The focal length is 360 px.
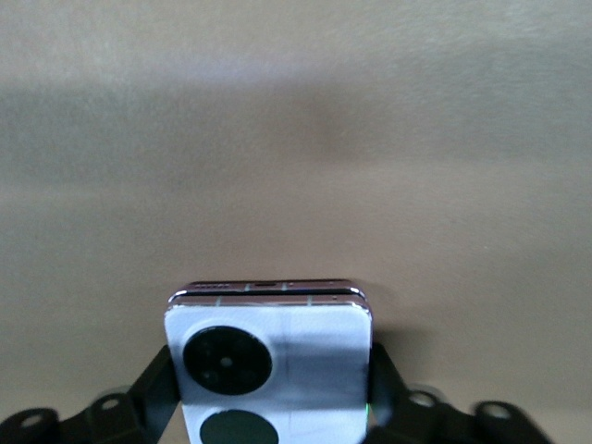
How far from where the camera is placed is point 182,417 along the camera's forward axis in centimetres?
15.7

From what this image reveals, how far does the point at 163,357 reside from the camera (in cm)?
13.8

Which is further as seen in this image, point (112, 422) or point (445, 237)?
point (445, 237)

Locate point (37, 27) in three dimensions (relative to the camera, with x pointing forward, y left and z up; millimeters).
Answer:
(108, 79, 59)

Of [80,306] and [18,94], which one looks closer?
[18,94]

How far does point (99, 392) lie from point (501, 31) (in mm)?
207

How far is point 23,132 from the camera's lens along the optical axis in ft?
0.390

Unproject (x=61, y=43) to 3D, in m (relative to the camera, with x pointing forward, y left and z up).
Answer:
(0.109, 0.073, 0.056)

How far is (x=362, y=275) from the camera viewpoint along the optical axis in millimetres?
134

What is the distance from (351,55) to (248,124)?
0.125ft

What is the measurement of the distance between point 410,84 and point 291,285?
7.9cm

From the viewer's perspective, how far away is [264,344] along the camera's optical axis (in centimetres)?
12.8

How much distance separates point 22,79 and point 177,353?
105 mm

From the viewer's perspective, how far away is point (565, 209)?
12.1cm

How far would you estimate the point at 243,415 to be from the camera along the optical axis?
140 mm

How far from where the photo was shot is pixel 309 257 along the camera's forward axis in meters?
0.132

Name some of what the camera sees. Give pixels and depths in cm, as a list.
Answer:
- phone (268,361): 13.0 cm

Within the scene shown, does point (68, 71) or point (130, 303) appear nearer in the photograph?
point (68, 71)
